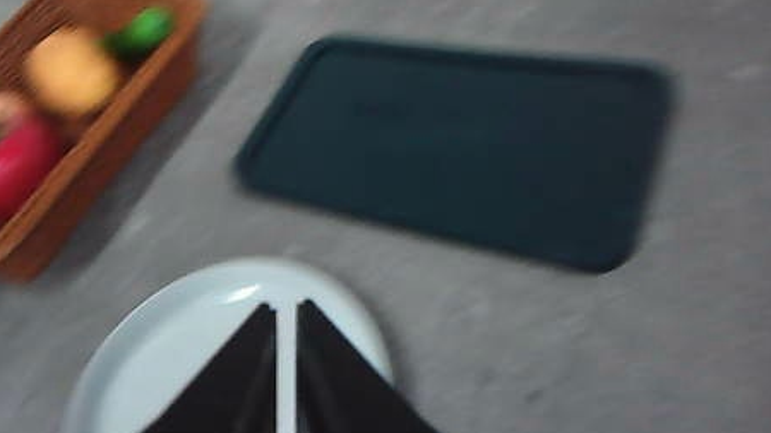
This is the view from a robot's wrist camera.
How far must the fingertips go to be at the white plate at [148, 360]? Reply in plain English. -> Distance from the claw tips to the white plate at [148, 360] is estimated at 36.9 cm.
